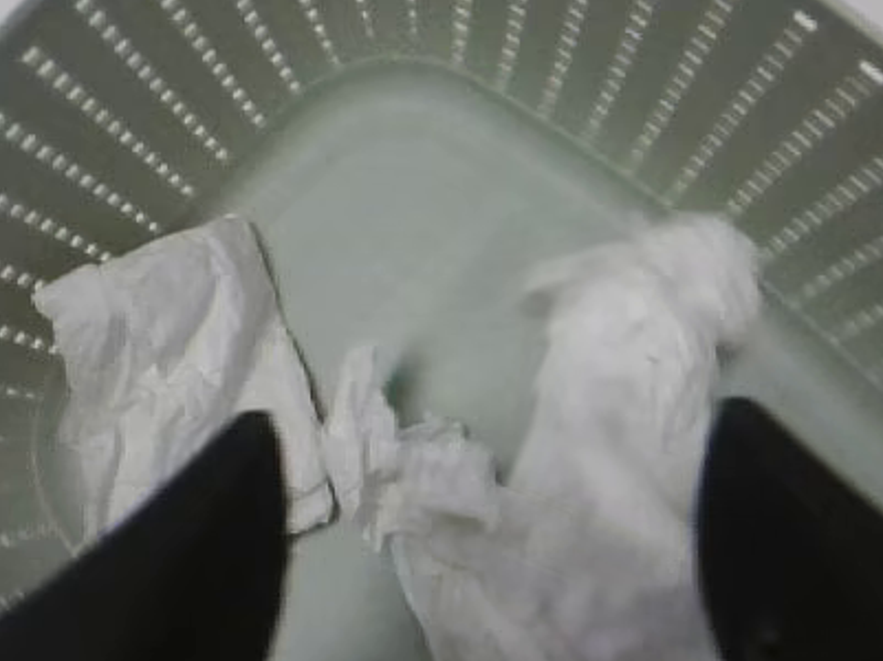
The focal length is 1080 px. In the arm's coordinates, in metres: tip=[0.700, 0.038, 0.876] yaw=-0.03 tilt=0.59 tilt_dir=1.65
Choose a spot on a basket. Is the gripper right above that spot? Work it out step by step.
Basket: at (397, 23)
Spot straight below the gripper: (517, 476)
Error right in the picture ≈ -0.022 m
Error up in the picture ≈ 0.084 m
Picture right, in the arm's axes = (cos(yaw), sin(yaw)) = (cos(-0.03), sin(-0.03)) = (1.000, -0.030)
Picture up, in the arm's axes = (-sin(yaw), cos(yaw)) = (0.030, 1.000)
Move = error right × picture right + error up × picture up = -0.022 × (1.000, -0.030) + 0.084 × (0.030, 1.000) = (-0.019, 0.085) m
Goal = tip + move = (0.700, 0.038) + (-0.019, 0.085) = (0.681, 0.123) m
Length of the move = √((-0.019)² + 0.085²) = 0.087 m
Lined up (within 0.02 m)? 0.087 ≥ 0.02, so no
